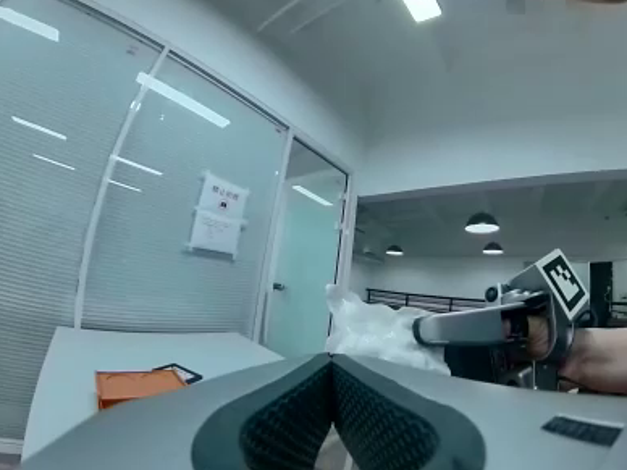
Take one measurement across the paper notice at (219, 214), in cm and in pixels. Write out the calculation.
Real size ≈ 33.3 cm
Edges: (194, 209), (245, 220)
Size in pixels = √((245 − 194)² + (220 − 209)²) = 52 px
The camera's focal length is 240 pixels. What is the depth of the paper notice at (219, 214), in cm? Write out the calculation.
Depth = focal length × real size / size in pixels = 240 × 33.3 / 52 = 153.7 cm
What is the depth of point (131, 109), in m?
1.030
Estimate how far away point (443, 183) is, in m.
2.181
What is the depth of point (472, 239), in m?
5.441
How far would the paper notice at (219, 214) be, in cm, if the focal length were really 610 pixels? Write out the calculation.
Depth = focal length × real size / size in pixels = 610 × 33.3 / 52 = 390.6 cm
